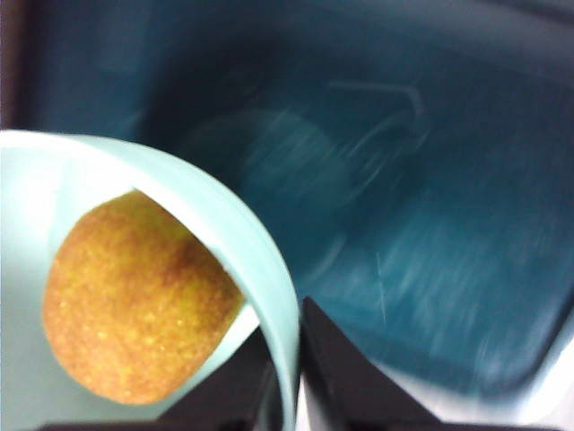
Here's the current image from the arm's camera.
In this picture, how far from the camera is point 560,26, in millimeters?
145

how far apart point 230,235 and point 218,414
In millimeters, please.
37

Could you check if point 144,180 is closer to the camera than 57 mm? Answer yes or no.
no

From the viewpoint of this shot, is point 230,235 under 200 mm away? Answer yes or no.
yes

Distance of point 19,38 from the lens, in millimeters?
184

What's the z-distance of point 218,414 from the camera, in millimeters?
68

